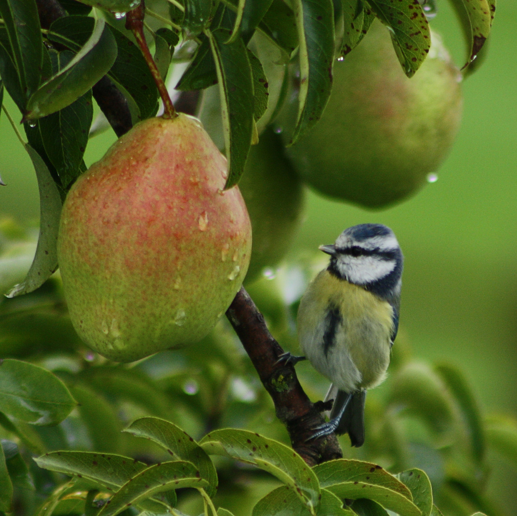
[INFO] the unripe green pear at (153,242) distance from viewpoint (inches): 17.6
[INFO] nearer item, the tree branch at (281,383) vs the green leaf at (234,100): green leaf
[INFO] spatial distance the tree branch at (281,383) to the green leaf at (234,100) (inches): 6.5
[INFO] the surface at (68,95)-the surface at (408,156) closer to camera: surface at (68,95)
